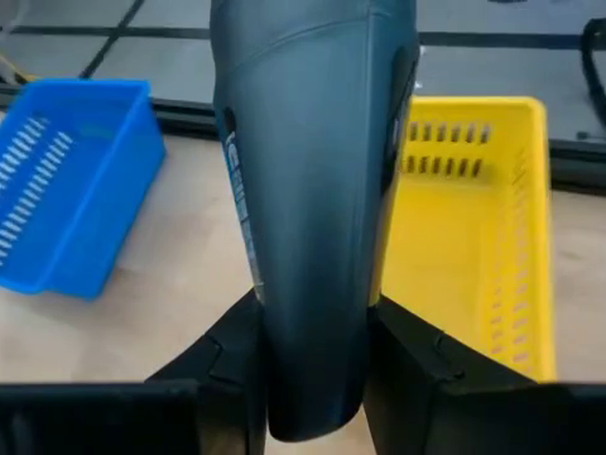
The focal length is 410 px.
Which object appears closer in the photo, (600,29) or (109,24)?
(600,29)

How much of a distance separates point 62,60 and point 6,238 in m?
2.101

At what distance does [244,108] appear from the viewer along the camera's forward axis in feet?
0.221

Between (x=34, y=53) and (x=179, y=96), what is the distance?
1.057 m

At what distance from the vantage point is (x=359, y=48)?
62mm

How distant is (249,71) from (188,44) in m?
1.944

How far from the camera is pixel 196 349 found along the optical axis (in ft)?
0.224

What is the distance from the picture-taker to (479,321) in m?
0.207

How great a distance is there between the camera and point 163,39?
1.828 m

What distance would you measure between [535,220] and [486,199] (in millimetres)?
66

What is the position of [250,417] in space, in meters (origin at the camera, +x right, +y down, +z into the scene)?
(-0.008, 0.029, 0.062)

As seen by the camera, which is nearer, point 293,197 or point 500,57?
point 293,197

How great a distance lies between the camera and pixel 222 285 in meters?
0.247

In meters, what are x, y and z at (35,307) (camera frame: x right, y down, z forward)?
(-0.184, 0.055, 0.263)

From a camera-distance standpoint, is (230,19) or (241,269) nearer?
(230,19)

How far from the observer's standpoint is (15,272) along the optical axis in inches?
10.92

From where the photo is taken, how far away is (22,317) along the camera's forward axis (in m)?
0.262

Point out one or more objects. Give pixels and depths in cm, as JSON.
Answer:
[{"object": "dark grey tube", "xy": [311, 164], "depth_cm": 6.4}]
